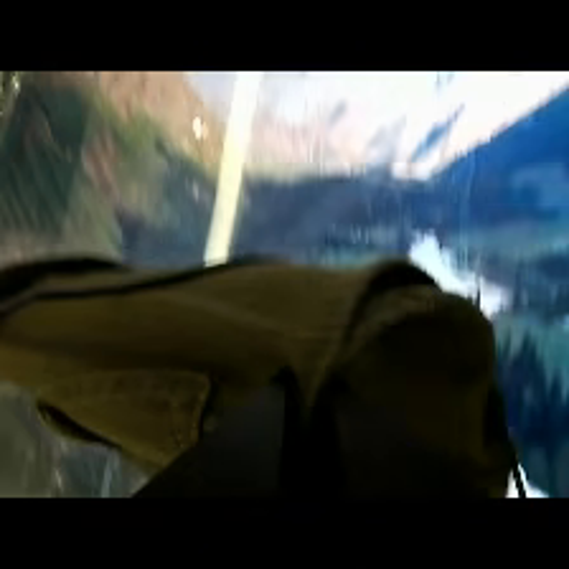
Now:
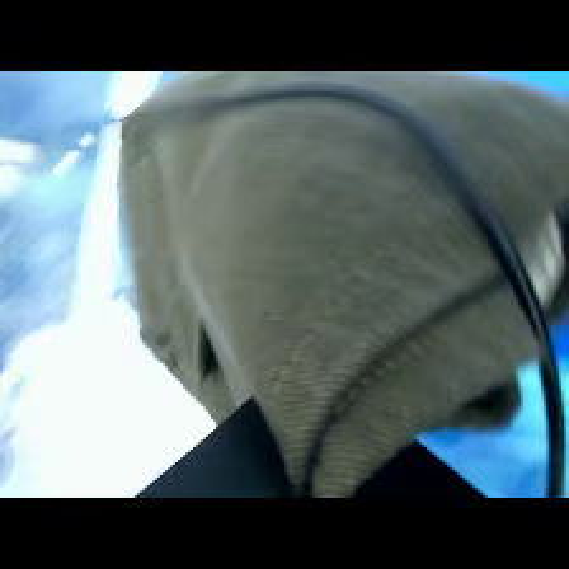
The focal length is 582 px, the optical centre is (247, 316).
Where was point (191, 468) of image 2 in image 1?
on the gripper
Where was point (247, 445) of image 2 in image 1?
on the gripper
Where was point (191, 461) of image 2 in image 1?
on the gripper
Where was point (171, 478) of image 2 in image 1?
on the gripper
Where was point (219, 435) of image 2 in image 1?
on the gripper
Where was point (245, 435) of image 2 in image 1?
on the gripper
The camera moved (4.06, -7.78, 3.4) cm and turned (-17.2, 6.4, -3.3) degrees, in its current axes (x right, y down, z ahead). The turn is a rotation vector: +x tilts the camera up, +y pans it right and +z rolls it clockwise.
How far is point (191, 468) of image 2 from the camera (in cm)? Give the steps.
In image 1: it moves with the camera, so can't triangulate
Estimated depth ≈ 10.9 cm
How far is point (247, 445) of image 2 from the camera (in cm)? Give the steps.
In image 1: it moves with the camera, so can't triangulate
Estimated depth ≈ 11.7 cm
